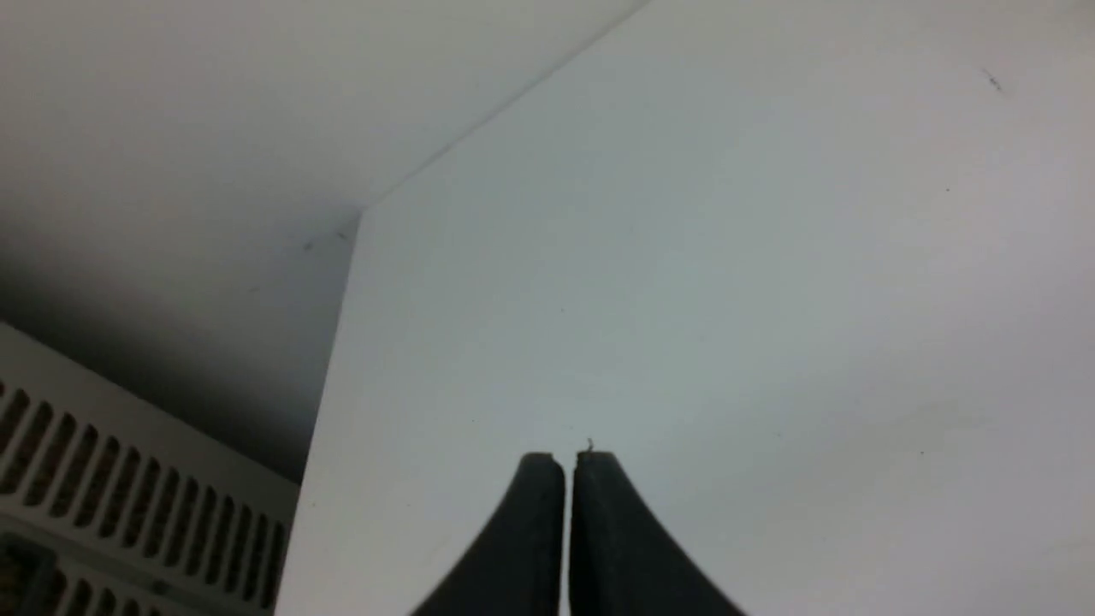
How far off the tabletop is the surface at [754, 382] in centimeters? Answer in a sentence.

Its height is 0.0 cm.

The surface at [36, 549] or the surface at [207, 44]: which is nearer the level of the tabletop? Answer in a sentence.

It's the surface at [36, 549].

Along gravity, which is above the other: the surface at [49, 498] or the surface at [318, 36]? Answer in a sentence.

The surface at [318, 36] is higher.

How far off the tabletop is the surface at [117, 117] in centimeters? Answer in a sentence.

Its height is 15.9 cm.

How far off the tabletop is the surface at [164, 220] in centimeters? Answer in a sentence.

It's 8.4 cm up.

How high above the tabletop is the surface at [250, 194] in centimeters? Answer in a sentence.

Its height is 5.9 cm.

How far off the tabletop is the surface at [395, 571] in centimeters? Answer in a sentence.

It's 0.0 cm up.

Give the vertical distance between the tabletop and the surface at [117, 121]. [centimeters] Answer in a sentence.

It's 15.7 cm up.

